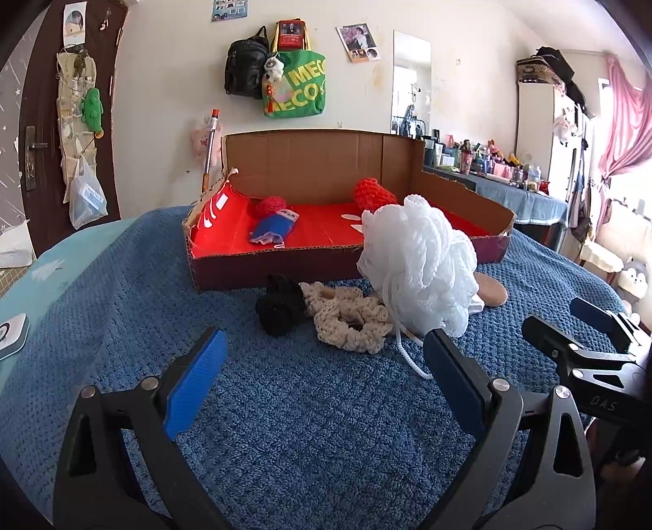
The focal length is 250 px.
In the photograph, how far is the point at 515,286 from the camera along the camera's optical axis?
0.227 metres

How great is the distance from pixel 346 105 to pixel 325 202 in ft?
3.721

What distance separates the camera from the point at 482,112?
1.422 metres

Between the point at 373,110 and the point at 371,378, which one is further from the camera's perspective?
the point at 373,110

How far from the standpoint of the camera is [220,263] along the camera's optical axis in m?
0.190

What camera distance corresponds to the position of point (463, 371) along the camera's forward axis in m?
0.072

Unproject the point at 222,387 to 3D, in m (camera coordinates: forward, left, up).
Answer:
(0.123, 0.058, -0.073)

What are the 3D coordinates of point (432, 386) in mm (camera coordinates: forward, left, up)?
(127, -65, -76)

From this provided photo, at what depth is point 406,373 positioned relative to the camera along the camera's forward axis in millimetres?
138

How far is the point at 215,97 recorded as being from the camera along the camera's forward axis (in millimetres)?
1072

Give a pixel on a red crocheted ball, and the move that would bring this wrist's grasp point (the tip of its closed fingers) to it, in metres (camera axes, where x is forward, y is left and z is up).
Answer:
(270, 204), offset (0.237, 0.079, 0.118)

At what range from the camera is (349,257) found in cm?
21.0

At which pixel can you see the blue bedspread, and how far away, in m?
(285, 427), 0.105 m

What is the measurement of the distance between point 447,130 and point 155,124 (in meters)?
1.881

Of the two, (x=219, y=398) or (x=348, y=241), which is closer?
(x=219, y=398)

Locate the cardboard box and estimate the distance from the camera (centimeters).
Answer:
(261,268), 20.2 centimeters

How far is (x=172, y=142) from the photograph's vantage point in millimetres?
1122

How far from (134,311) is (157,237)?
18.4cm

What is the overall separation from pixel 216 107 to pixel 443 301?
1452mm

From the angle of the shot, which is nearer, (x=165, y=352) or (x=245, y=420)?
(x=245, y=420)
